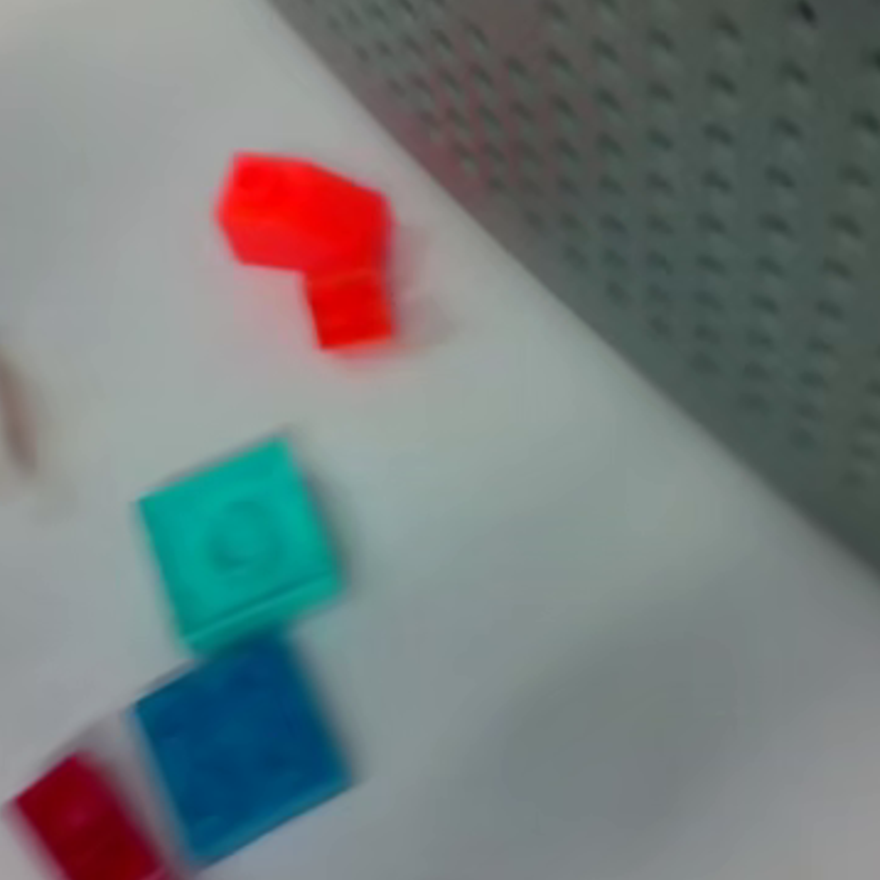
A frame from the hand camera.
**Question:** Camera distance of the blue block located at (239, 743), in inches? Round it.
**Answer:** I'd estimate 11 inches.

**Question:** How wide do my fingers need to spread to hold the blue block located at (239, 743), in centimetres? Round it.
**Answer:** 3 centimetres, roughly.

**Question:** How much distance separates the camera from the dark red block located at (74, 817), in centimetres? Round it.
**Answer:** Depth: 26 centimetres.

